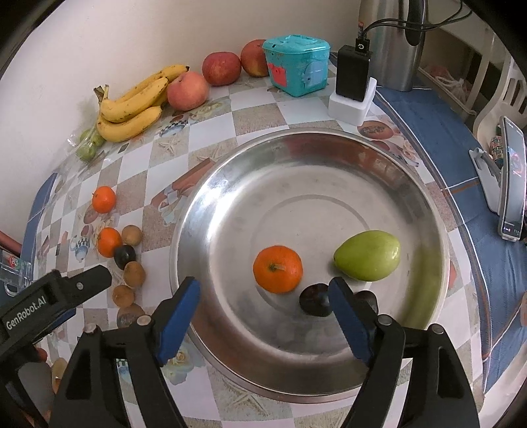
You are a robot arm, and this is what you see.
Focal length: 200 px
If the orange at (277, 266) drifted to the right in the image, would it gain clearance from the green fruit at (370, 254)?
no
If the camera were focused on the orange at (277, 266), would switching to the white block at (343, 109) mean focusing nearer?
no
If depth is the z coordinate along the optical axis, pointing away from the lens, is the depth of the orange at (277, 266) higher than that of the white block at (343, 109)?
no
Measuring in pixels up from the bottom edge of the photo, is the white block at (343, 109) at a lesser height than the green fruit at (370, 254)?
no
